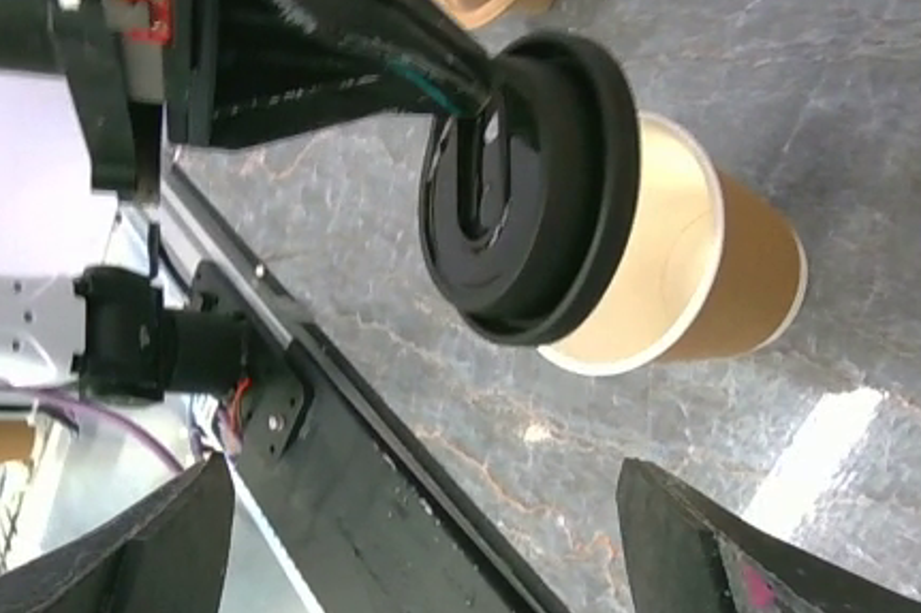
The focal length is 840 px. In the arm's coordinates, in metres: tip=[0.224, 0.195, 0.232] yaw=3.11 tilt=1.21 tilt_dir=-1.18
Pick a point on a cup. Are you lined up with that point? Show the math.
Cup: pixel (708, 285)
Spot straight below the gripper: (882, 481)
Offset right in the picture: about -0.012 m
Offset up in the picture: about 0.060 m
Picture right, in the arm's axes = (cos(yaw), sin(yaw)) = (cos(3.11), sin(3.11)) = (-1.000, 0.032)
Picture up, in the arm's axes = (-sin(yaw), cos(yaw)) = (-0.032, -1.000)
Move = offset right * picture right + offset up * picture up = -0.012 * (-1.000, 0.032) + 0.060 * (-0.032, -1.000) = (0.010, -0.060) m
New position = tip + move = (0.224, 0.195) + (0.010, -0.060) = (0.234, 0.135) m
Length of the move = sqrt(0.010^2 + (-0.060)^2) = 0.061 m
Lined up (within 0.02 m)? 0.061 >= 0.02, so no
